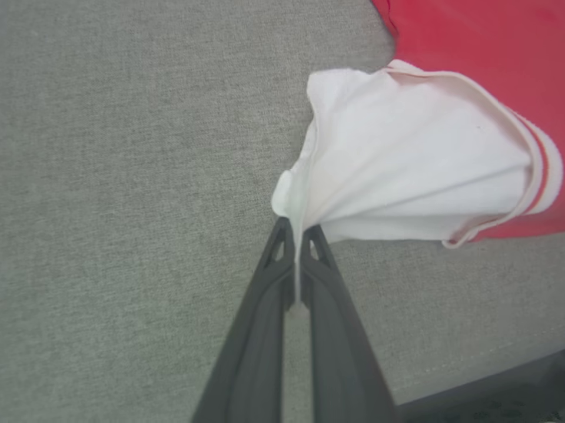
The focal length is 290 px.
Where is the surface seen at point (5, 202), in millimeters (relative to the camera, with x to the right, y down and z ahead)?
(-145, -4, 157)

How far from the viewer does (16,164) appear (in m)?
0.163

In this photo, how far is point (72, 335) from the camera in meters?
0.143

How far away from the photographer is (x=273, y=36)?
0.598 ft

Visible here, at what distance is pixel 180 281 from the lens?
0.147 m

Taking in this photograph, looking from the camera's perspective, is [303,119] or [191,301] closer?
[191,301]

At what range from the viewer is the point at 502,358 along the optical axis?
0.150m

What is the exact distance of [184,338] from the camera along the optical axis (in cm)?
14.2

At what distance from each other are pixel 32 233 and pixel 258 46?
163 millimetres

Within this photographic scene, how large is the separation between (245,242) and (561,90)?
9.05 inches

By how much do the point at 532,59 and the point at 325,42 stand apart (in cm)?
14.9

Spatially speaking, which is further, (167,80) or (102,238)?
(167,80)

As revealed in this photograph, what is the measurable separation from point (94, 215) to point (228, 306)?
8.3cm

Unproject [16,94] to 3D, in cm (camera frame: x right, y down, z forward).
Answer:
(-15.9, -7.0, 17.6)

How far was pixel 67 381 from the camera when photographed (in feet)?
0.458

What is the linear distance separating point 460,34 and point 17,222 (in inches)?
11.45

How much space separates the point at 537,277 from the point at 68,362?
0.821 feet

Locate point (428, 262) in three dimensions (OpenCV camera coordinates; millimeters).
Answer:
(79, 28, 150)

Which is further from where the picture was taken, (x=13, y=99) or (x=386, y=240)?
(x=13, y=99)

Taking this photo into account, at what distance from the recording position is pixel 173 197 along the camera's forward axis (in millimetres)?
156

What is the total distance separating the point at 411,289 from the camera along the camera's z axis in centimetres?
14.8
